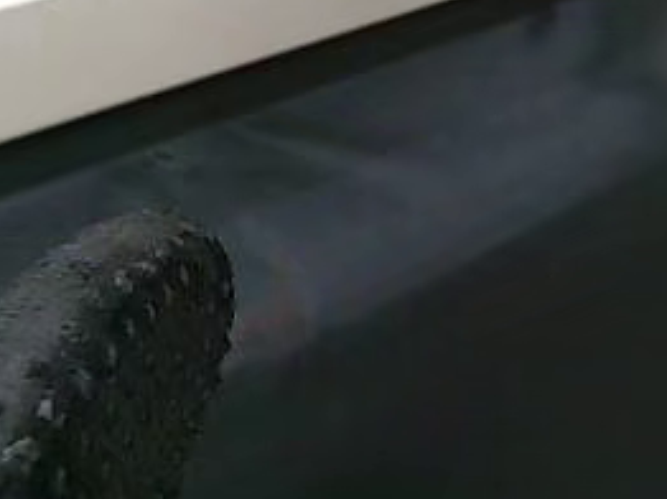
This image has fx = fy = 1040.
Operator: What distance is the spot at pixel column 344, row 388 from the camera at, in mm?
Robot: Approx. 247 mm.
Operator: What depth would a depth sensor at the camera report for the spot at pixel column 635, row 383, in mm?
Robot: Approx. 295 mm.
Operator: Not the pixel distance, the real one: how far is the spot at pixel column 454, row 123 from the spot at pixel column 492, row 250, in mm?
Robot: Approx. 42 mm.
